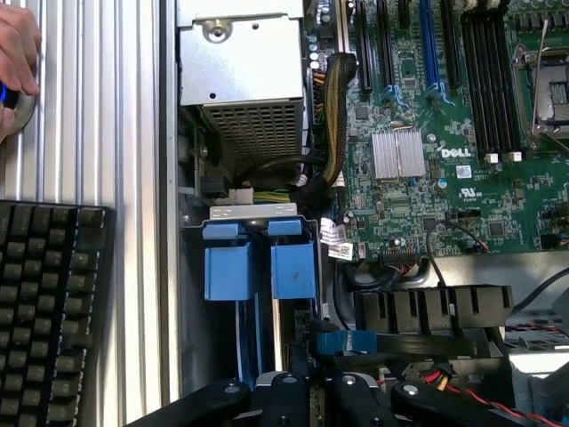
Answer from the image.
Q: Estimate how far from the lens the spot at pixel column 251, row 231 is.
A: About 7.3 inches from the camera.
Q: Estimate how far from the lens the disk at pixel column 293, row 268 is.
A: About 6.8 inches from the camera.
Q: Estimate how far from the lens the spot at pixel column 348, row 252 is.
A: About 9.9 inches from the camera.
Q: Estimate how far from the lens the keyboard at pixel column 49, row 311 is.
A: About 11.6 inches from the camera.
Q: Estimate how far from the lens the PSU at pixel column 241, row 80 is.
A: About 6.9 inches from the camera.
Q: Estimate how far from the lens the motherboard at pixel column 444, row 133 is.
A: About 12.4 inches from the camera.
